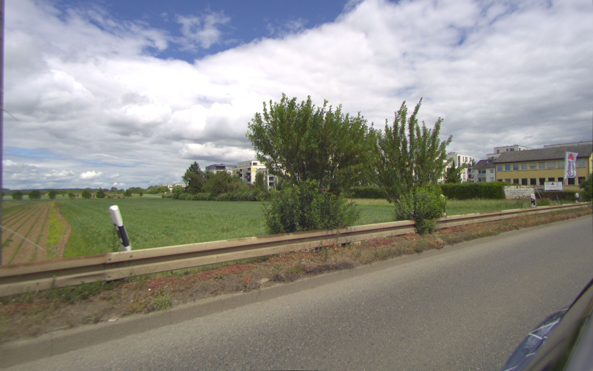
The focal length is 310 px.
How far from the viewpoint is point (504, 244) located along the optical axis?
26.0 feet

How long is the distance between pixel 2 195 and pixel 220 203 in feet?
170

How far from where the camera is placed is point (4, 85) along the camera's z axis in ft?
10.4

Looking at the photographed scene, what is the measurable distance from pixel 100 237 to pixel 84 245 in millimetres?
784

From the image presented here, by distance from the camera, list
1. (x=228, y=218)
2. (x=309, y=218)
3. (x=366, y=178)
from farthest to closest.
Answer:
(x=228, y=218), (x=366, y=178), (x=309, y=218)

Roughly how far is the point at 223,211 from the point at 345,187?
30.8 meters

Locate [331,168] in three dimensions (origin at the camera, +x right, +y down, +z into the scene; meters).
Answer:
(0.86, -0.30, 6.82)

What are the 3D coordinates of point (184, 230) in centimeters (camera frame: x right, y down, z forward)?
(-679, 291, 1927)

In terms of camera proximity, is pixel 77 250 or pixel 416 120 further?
pixel 77 250

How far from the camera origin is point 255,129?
5932mm

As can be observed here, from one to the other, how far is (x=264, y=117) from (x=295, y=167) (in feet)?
3.60

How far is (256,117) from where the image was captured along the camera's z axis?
606 cm

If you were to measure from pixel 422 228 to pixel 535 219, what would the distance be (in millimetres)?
6608

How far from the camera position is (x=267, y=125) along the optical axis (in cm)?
592

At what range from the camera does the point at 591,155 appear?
5886 cm

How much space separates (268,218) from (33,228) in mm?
30015

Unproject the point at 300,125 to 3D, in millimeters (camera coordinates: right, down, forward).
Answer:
(152, -1032, 5808)

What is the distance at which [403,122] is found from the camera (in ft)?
25.4

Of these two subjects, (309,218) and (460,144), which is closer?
(309,218)

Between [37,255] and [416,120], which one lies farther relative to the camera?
[37,255]

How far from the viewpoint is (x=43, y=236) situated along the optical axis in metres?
21.8

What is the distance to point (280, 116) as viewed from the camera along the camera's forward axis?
5974 millimetres

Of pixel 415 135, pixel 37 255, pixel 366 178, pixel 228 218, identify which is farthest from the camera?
pixel 228 218
